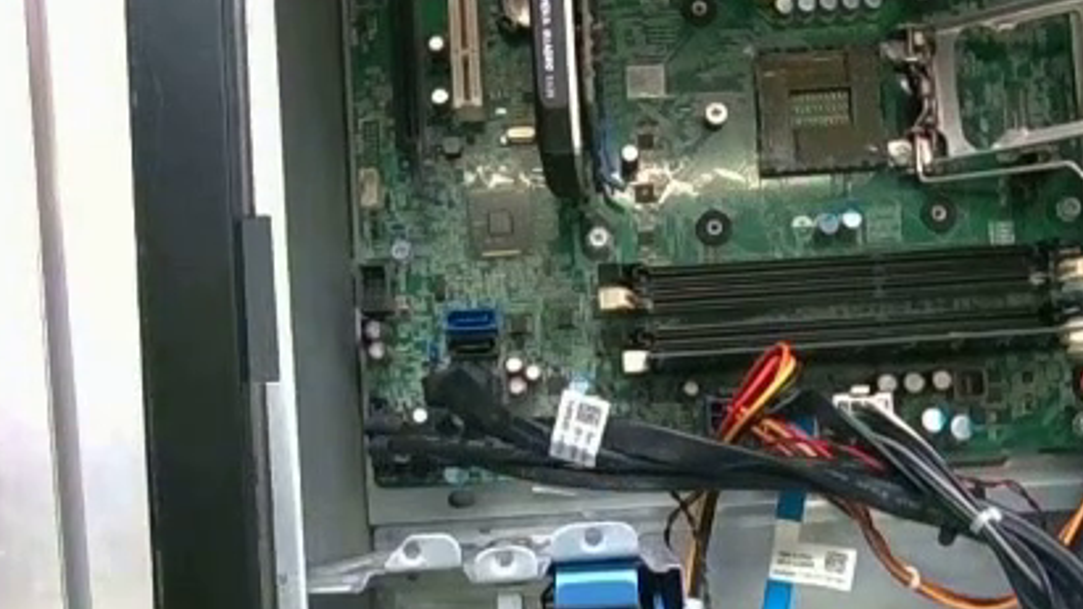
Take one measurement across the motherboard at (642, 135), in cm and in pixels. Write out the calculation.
True size: about 22.2 cm
Opposite edges: (354, 135), (1034, 135)
Apparent size = 1034 - 354 = 680 px
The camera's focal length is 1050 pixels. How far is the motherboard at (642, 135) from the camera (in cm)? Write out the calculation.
Distance = focal length * true size / apparent size = 1050 * 22.2 / 680 = 34.3 cm
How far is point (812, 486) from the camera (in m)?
0.285
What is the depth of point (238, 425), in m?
0.193
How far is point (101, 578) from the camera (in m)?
0.370
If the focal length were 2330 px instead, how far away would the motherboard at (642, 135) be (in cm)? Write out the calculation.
Distance = focal length * true size / apparent size = 2330 * 22.2 / 680 = 76.1 cm
